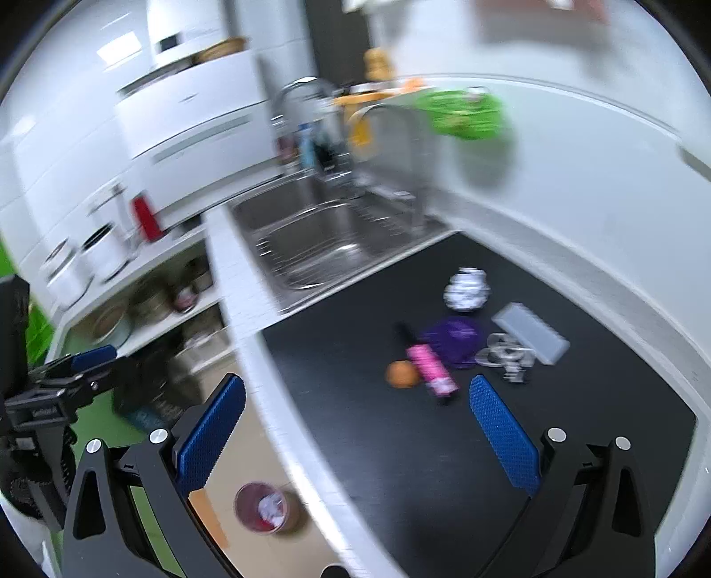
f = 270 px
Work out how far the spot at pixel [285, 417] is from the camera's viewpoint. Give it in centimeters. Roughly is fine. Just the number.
31
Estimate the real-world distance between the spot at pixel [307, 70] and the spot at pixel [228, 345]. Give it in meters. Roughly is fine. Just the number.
1.44
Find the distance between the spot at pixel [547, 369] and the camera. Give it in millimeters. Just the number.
292
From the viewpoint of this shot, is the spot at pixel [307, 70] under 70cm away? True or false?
false
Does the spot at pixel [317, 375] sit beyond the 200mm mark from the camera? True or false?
true
